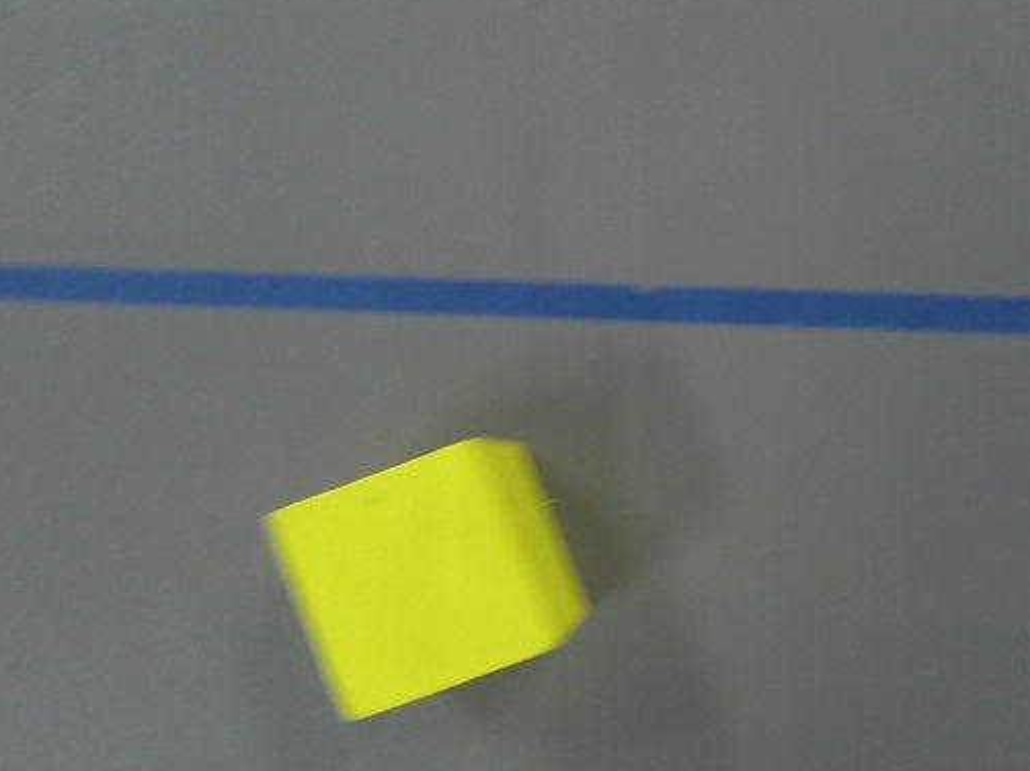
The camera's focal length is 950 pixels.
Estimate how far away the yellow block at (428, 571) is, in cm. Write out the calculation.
Actual span ≈ 4.9 cm
Endpoints: (390, 468), (469, 679)
Apparent span = √((469 - 390)² + (679 - 468)²) = 225 px
Depth = focal length · actual span / apparent span = 950 · 4.9 / 225 = 20.7 cm
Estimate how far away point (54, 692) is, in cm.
26.3
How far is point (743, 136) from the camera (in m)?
0.26
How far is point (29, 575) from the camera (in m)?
0.27
